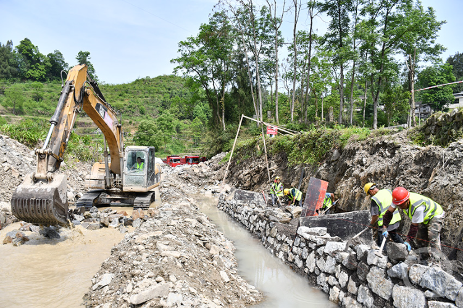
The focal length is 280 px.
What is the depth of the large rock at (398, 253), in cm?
392.8
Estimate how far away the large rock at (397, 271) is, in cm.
383.0
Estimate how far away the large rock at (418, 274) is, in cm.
360.5
